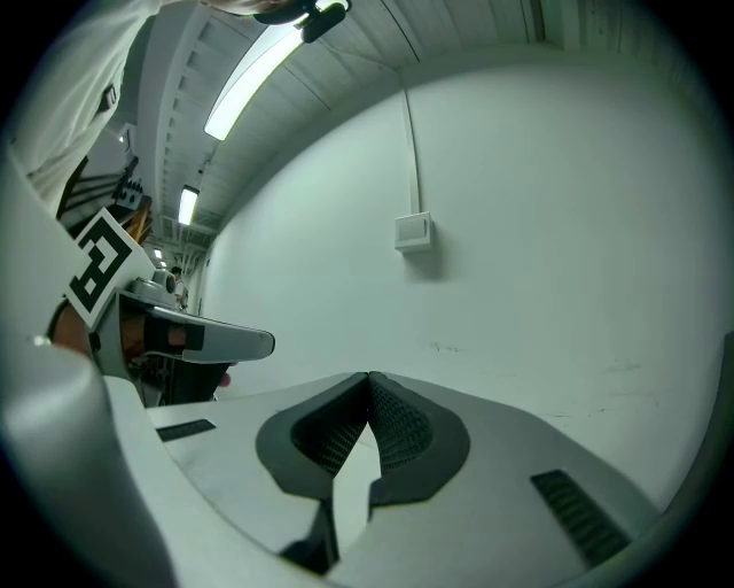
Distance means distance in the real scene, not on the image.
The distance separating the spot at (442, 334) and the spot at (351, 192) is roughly 56 centimetres.
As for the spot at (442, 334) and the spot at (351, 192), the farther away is the spot at (351, 192).
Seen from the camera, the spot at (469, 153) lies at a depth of 37 centimetres.
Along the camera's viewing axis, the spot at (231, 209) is 204 centimetres out.
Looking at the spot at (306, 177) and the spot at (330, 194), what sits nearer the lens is the spot at (330, 194).
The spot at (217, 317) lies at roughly 146 centimetres from the camera.
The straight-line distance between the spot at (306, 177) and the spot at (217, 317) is 165 centimetres.
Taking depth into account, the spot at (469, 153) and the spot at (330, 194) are 53 centimetres apart.
